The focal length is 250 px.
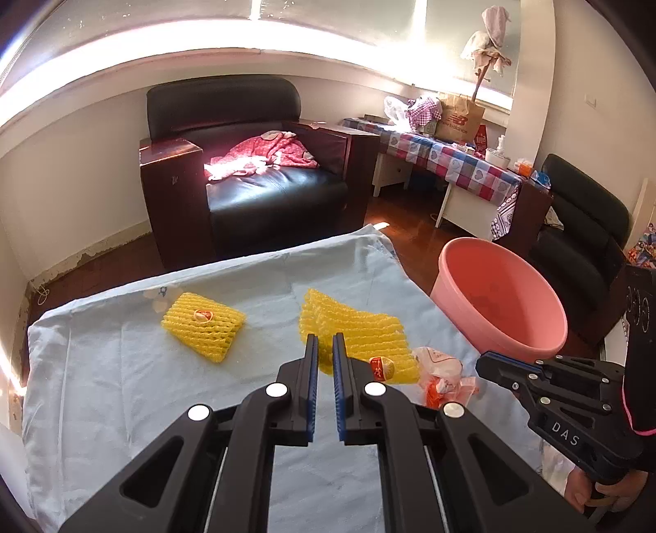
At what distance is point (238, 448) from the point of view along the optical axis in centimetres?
4.9

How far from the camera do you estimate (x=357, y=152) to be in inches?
34.97

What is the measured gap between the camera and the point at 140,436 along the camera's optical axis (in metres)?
0.136

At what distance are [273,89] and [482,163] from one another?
3.812 feet

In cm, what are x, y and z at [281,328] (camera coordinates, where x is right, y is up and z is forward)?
(-4.4, -4.9, 24.6)

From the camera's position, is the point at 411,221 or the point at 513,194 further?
the point at 411,221

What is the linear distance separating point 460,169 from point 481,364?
1369mm

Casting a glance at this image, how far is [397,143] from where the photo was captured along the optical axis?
4.599ft

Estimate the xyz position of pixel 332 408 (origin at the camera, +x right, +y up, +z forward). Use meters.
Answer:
(0.005, -0.107, 0.190)

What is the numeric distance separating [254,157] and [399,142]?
3.090 ft

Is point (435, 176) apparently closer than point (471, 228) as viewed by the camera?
No

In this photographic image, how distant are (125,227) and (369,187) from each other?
1.308 m

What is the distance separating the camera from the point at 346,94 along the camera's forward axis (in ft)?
4.728

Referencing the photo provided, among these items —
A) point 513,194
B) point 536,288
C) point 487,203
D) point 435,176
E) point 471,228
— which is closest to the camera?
point 536,288

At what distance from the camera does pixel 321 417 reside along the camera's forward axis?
18.3 centimetres

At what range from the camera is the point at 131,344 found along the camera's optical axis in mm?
198

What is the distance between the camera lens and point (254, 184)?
0.827 m

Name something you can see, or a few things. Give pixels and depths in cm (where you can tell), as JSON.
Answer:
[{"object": "checked cloth", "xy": [447, 158], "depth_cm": 120.1}, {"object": "pale blue sheet", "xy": [103, 389]}, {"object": "black leather armchair", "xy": [254, 164], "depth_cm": 92.9}, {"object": "netting", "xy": [357, 338], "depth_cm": 14.5}, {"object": "brown paper bag", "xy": [457, 119], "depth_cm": 128.8}]
